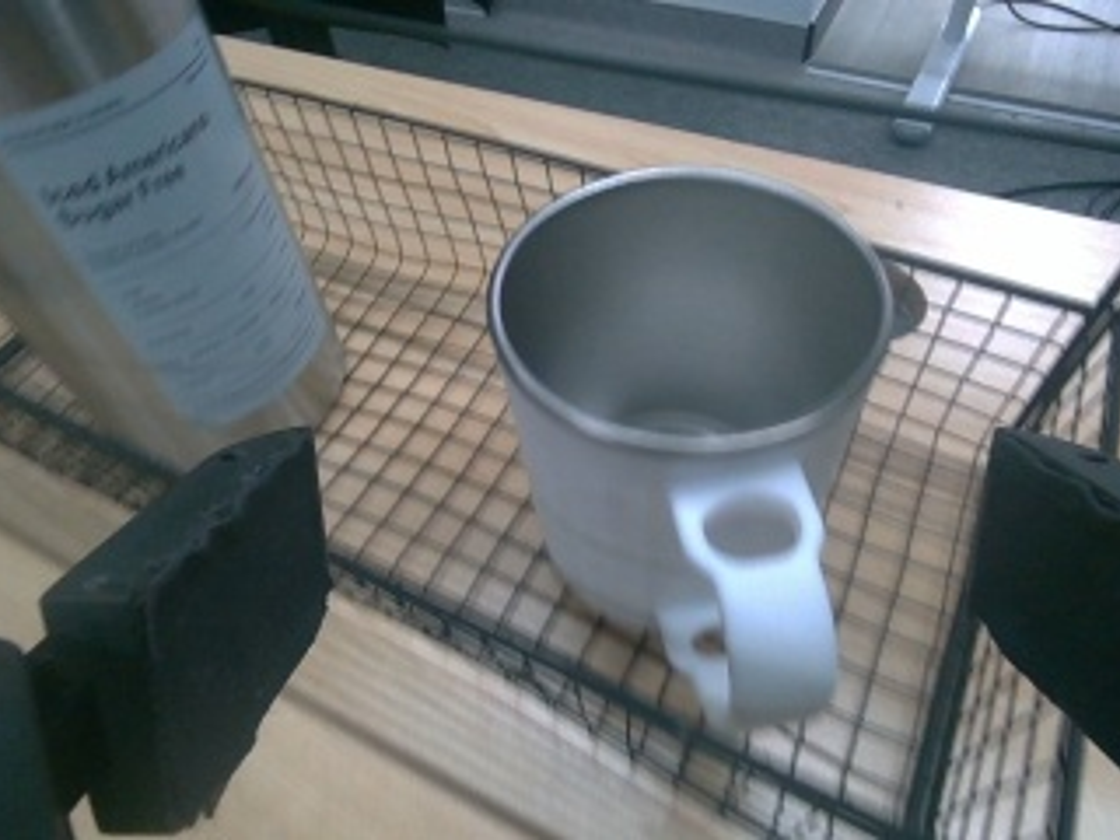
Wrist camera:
To grasp the white printed label, the gripper must open about 5.4 cm.
Along the camera's viewing axis, the shiny steel cup at pixel (691, 306) is 22.4 cm out.
